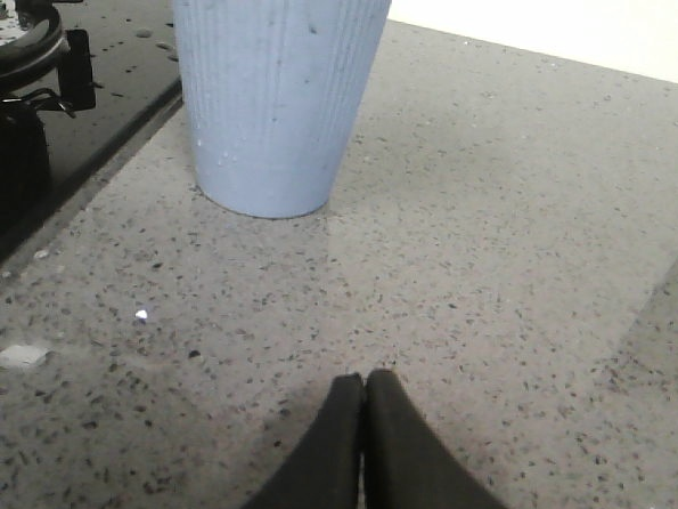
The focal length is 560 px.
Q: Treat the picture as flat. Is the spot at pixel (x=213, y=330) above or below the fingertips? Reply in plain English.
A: The spot at pixel (x=213, y=330) appears above the fingertips in the picture.
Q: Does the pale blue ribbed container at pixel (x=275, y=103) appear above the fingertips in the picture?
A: Yes.
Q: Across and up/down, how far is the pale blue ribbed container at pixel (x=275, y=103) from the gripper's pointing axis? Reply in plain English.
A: To line the gripper up with the pale blue ribbed container at pixel (x=275, y=103) in its own frame, it should move 30 mm to the left and 55 mm up.
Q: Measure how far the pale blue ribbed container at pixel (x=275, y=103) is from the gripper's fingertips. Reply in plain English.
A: Measured at the fingertips, my distance to the pale blue ribbed container at pixel (x=275, y=103) is 111 mm.
